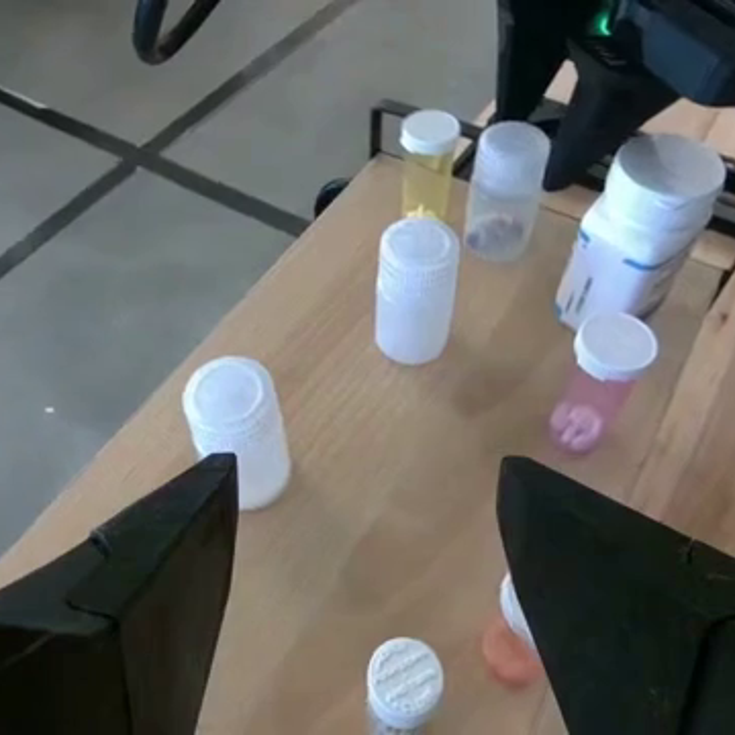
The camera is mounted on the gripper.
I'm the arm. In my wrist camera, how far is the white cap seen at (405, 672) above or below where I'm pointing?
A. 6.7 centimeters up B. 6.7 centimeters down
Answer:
B
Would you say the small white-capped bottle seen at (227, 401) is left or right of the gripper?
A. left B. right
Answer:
A
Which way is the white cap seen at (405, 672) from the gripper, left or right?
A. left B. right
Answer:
B
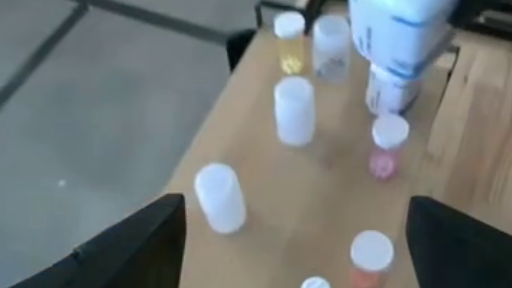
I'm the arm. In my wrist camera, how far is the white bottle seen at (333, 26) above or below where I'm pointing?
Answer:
0.6 centimeters up
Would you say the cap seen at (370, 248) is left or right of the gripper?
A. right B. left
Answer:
A
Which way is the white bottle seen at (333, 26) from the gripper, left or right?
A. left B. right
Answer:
B
